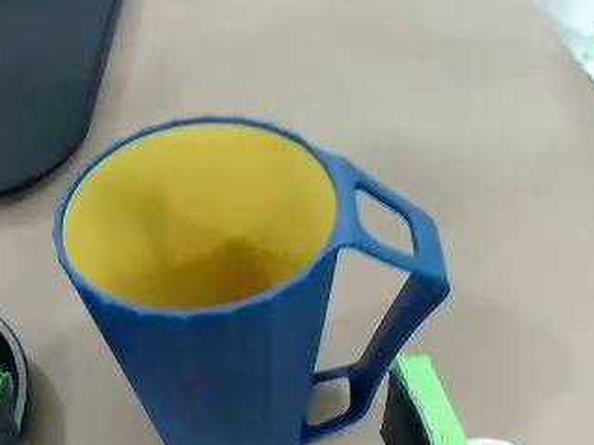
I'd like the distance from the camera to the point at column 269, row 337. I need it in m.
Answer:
0.17 metres
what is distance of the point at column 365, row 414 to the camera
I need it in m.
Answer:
0.24 metres
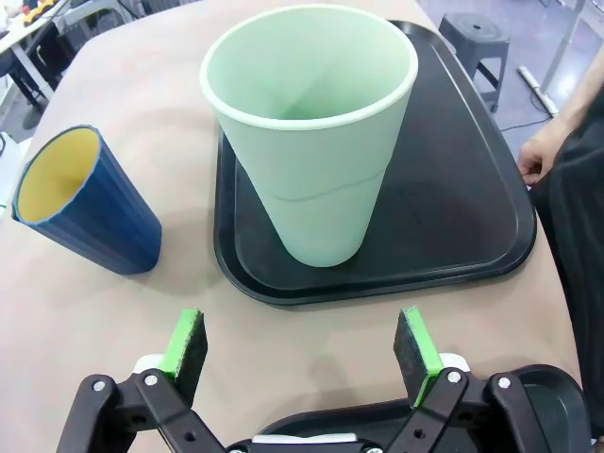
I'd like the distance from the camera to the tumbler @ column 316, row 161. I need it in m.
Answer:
0.12 metres
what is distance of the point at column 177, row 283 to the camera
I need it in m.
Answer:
0.26 metres
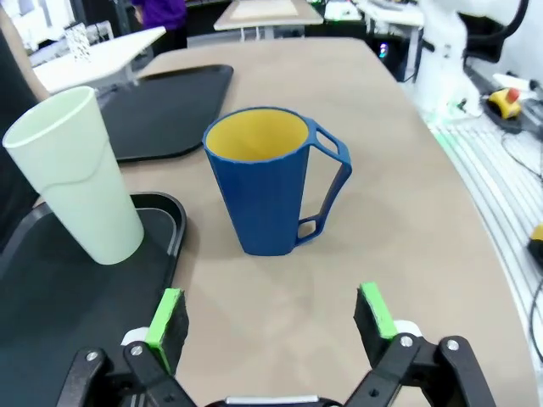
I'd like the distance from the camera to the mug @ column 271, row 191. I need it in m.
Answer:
0.21 metres
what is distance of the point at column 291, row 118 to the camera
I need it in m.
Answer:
0.22 metres
